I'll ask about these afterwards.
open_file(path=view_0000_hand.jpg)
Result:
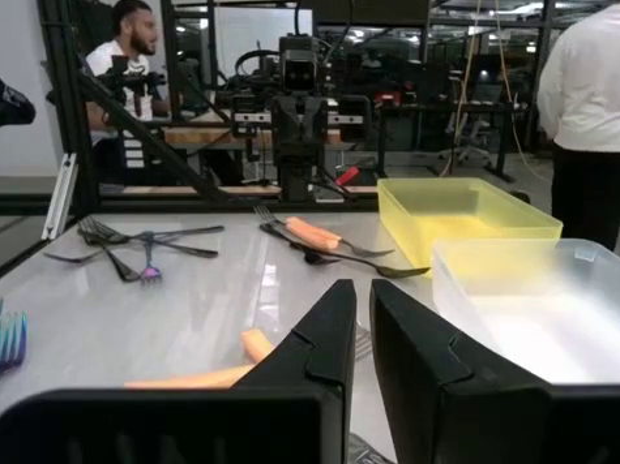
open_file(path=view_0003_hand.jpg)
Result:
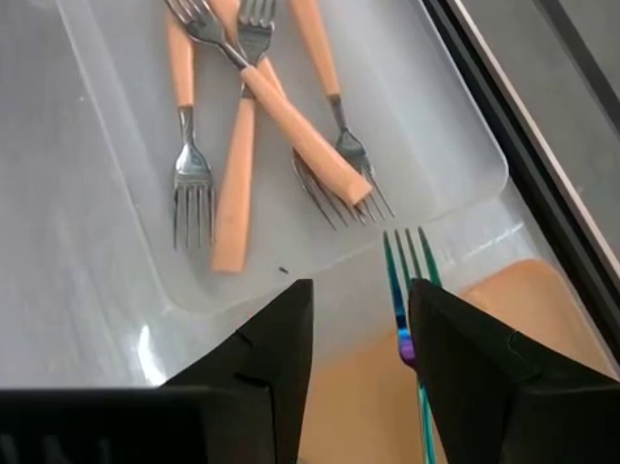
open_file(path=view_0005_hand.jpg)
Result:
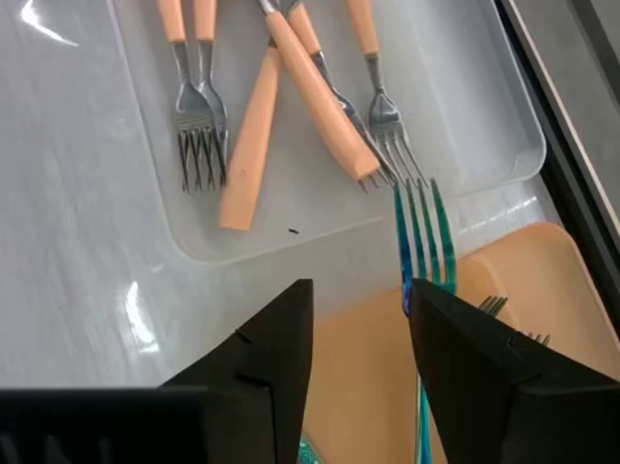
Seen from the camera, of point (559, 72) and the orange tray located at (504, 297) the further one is point (559, 72).
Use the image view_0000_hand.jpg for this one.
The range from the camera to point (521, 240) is 47.5 cm.
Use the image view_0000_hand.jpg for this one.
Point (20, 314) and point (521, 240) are 54.0 cm apart.
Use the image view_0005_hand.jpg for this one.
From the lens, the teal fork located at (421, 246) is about 18.9 cm away.
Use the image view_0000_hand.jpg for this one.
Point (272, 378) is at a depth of 6.1 cm.
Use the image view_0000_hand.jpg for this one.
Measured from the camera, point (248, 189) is 83.9 cm away.
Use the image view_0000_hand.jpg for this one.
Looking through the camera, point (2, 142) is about 366.5 cm away.
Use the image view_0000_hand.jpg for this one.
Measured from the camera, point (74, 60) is 67.8 cm away.
